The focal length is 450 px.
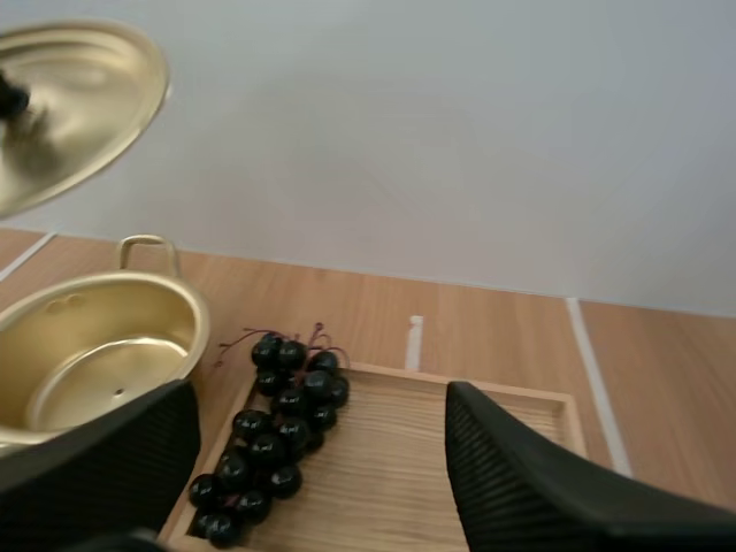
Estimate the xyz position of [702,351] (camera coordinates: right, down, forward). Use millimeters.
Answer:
(318, 68, 423)

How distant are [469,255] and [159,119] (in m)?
0.330

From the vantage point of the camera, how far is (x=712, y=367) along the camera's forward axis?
0.408 meters

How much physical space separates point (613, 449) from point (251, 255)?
0.398 metres

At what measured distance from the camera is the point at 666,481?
0.322 m

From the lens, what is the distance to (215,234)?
19.56 inches

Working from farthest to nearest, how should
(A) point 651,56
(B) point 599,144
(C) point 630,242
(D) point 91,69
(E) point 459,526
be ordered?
(C) point 630,242 > (B) point 599,144 > (A) point 651,56 > (E) point 459,526 > (D) point 91,69

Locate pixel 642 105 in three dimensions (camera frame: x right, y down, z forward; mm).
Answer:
(212, -137, 344)

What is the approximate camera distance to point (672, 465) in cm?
33.2

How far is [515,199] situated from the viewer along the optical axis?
0.413 meters

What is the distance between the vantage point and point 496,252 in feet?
1.491

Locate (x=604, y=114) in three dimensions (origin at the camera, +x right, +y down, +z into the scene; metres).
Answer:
(0.186, -0.133, 0.353)

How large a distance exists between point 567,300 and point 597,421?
0.149m

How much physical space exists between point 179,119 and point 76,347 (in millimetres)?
224

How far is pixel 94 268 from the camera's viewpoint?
488 mm

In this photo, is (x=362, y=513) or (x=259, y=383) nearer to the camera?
(x=362, y=513)

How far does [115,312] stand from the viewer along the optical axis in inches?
15.03

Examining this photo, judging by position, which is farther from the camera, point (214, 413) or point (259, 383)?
point (214, 413)

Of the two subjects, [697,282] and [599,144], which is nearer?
[599,144]

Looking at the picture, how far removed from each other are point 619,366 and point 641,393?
3.1 centimetres

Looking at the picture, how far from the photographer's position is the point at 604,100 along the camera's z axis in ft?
1.135

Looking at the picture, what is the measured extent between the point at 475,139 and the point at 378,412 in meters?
0.242

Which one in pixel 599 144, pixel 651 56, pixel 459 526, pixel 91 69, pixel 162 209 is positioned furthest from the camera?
pixel 162 209
